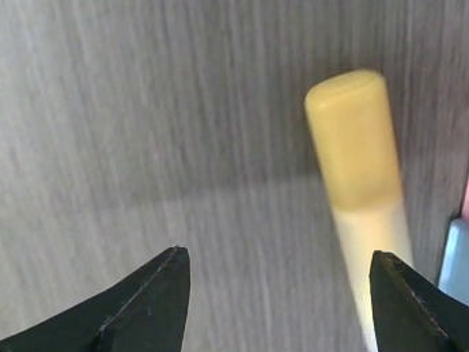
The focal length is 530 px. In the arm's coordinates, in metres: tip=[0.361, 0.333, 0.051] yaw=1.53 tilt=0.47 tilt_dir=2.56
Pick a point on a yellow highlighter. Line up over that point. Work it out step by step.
Yellow highlighter: at (356, 189)
Going straight down, the gripper lands at: (254, 205)
Error right in the image ≈ 0.028 m
Error up in the image ≈ 0.011 m
Image right, in the arm's axes = (cos(yaw), sin(yaw)) = (cos(1.53), sin(1.53)) = (0.041, 0.999)
Image up, in the arm's axes = (-sin(yaw), cos(yaw)) = (-0.999, 0.041)
Move = error right × image right + error up × image up = 0.028 × (0.041, 0.999) + 0.011 × (-0.999, 0.041) = (-0.010, 0.028) m
Target = tip + move = (0.361, 0.333) + (-0.010, 0.028) = (0.351, 0.361) m
Length of the move = √((-0.010)² + 0.028²) = 0.030 m
Lined up before the move (within 0.02 m)? 0.030 ≥ 0.02, so no
